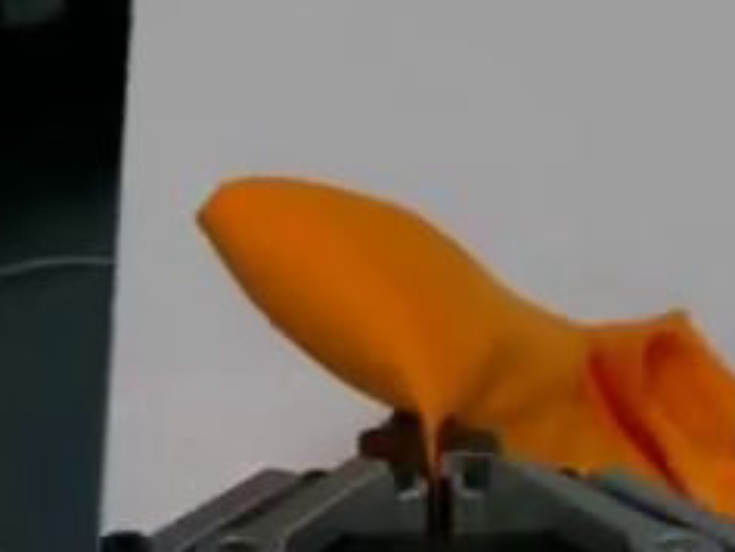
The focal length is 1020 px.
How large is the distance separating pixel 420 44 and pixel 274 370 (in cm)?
20.7

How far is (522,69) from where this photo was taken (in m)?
0.525

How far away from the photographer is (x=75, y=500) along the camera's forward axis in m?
1.206

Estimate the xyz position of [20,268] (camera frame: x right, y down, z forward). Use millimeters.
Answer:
(-468, -12, 1380)

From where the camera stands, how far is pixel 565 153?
19.37 inches

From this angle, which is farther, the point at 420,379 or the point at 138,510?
the point at 138,510

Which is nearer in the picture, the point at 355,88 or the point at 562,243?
the point at 562,243

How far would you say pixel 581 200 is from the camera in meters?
0.475

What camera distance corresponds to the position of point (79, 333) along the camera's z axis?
4.360ft

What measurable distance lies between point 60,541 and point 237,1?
2.665 feet

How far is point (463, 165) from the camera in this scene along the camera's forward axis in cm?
48.9

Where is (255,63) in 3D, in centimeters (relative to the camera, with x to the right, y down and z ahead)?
(-5.8, -11.2, 53.0)

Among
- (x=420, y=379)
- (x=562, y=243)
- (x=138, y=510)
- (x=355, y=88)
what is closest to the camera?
(x=420, y=379)

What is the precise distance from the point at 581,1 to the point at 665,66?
6.4 cm

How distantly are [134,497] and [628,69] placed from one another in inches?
12.69

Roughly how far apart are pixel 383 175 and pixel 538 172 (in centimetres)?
7.4

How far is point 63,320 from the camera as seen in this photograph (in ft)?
4.393

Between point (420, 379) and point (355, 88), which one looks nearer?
point (420, 379)

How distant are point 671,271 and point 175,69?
26.9cm

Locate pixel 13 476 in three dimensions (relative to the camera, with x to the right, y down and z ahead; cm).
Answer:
(-41.4, 23.2, 121.7)

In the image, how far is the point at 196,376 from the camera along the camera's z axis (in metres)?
0.423

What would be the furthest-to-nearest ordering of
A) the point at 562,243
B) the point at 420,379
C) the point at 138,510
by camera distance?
the point at 562,243 > the point at 138,510 > the point at 420,379

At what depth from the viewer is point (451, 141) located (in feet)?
1.630
